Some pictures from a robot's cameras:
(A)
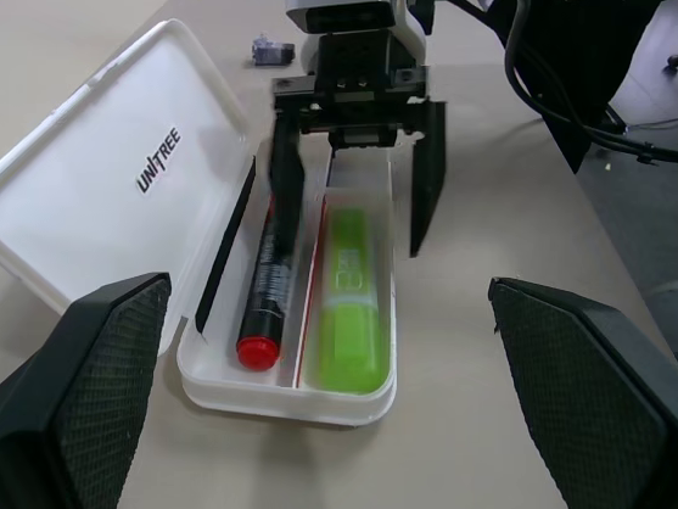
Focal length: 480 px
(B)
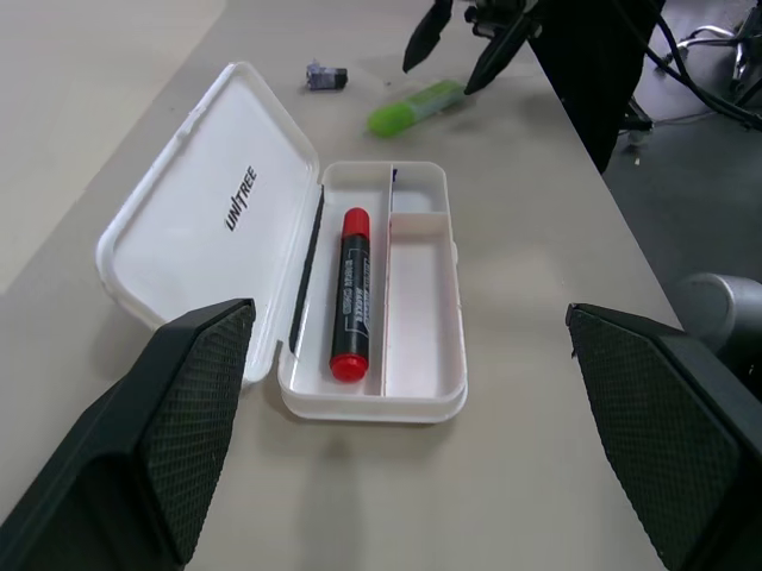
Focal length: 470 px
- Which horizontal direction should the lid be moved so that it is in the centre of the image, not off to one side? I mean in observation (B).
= right
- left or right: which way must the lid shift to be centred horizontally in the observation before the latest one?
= right
